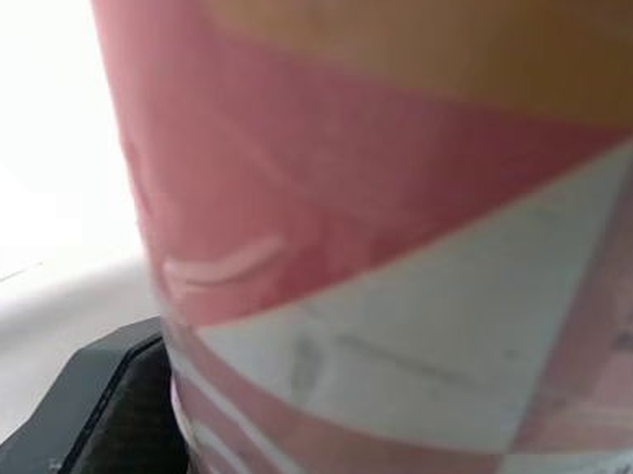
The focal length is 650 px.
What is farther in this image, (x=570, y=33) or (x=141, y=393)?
(x=141, y=393)

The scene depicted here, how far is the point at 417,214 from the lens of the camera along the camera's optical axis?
0.046 metres

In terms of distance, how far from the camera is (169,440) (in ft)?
0.259

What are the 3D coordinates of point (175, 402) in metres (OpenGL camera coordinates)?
(-0.016, -0.019, -0.076)

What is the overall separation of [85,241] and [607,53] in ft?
0.370

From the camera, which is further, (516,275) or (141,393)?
(141,393)

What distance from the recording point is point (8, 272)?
0.125 m

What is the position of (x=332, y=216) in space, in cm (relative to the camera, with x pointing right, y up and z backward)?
(0.1, 0.1, -4.8)

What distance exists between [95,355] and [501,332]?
0.049 meters

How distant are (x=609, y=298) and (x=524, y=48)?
0.065 ft

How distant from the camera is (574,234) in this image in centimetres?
4.4

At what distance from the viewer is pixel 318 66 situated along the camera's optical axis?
1.71 inches

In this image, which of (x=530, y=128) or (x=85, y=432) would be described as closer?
(x=530, y=128)

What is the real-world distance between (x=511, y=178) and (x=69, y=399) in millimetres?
52

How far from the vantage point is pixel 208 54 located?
0.047 metres

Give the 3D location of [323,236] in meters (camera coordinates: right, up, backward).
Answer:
(0.001, 0.000, -0.049)

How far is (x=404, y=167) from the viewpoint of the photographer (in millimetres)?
44

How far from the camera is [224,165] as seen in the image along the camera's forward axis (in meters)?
0.051

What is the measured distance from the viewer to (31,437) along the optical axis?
0.217 ft
